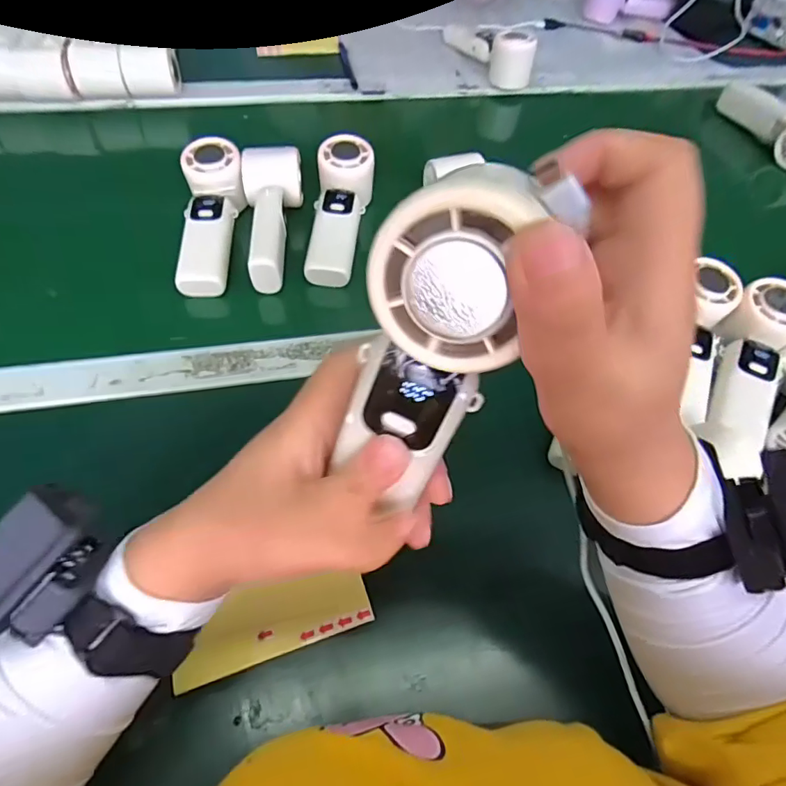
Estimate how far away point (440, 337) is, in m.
0.16
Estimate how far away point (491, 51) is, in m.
0.68
